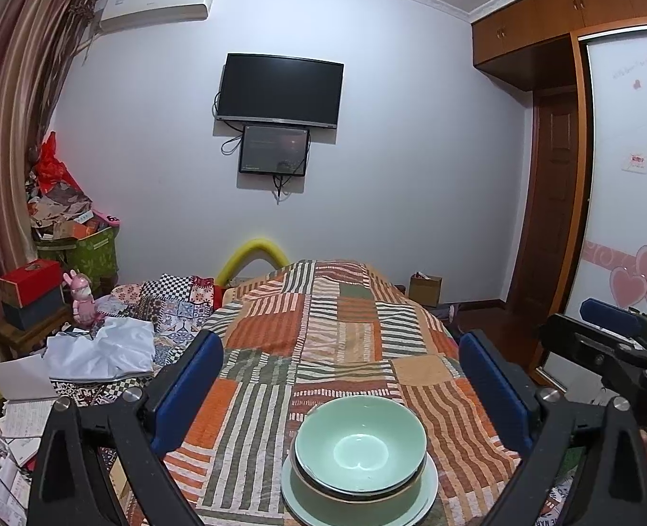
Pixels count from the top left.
Looking from the camera, how much further away is the spot at pixel (472, 215) than the spot at pixel (408, 300), in feet?
3.6 feet
If I'm looking through this camera, how far away is the spot at pixel (100, 253), in feet?
4.5 feet
Is the spot at pixel (136, 78) at less than 10 feet from the camera? (Y/N)
Y
Give me the direct distance from the spot at pixel (100, 253) to the spot at pixel (472, 215). Give it in feet.
8.6 feet
Compute the depth of the spot at pixel (329, 126) in camera coordinates. Give it in feet.
5.3 feet
